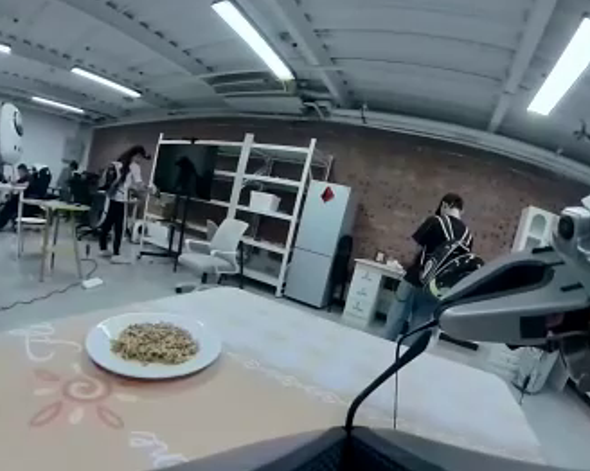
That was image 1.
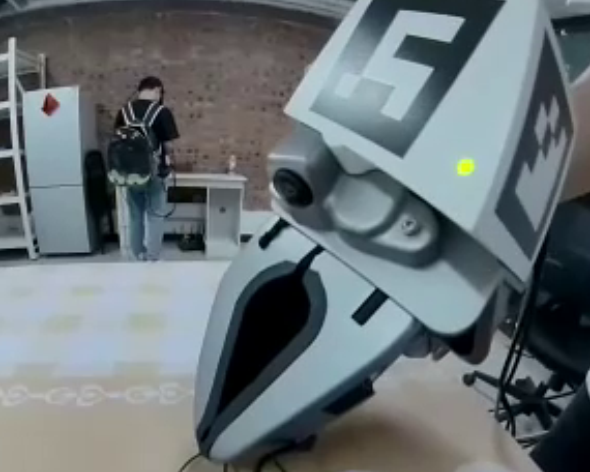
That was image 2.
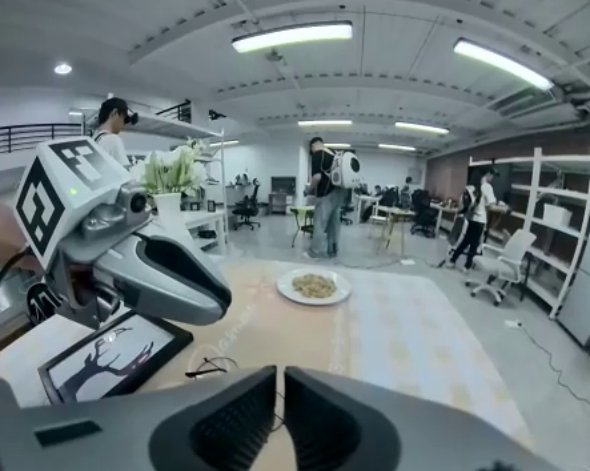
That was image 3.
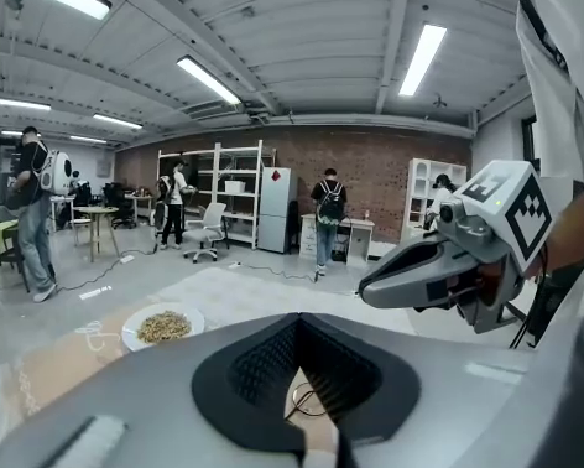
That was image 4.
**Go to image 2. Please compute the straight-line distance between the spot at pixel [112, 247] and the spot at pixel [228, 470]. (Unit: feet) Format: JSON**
{"value_ft": 10.7}

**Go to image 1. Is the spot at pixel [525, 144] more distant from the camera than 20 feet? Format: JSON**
{"value": false}

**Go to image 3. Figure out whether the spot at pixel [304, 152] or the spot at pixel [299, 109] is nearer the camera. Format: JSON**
{"value": "spot at pixel [299, 109]"}

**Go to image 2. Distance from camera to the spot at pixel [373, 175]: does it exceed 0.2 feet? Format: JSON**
{"value": true}

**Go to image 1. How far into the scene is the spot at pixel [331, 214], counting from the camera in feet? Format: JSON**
{"value_ft": 10.6}

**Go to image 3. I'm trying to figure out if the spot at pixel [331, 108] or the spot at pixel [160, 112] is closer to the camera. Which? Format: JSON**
{"value": "spot at pixel [160, 112]"}

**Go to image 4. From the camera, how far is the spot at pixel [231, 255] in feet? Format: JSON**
{"value_ft": 10.0}

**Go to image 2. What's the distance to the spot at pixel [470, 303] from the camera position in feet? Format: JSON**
{"value_ft": 0.3}

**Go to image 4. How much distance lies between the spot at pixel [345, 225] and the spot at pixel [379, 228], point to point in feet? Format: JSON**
{"value_ft": 2.5}

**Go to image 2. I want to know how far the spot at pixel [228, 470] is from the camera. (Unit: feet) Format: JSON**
{"value_ft": 0.4}

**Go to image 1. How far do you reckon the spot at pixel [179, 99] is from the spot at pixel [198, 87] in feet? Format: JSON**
{"value_ft": 2.8}

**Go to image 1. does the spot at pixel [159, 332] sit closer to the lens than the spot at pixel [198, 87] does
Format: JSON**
{"value": true}

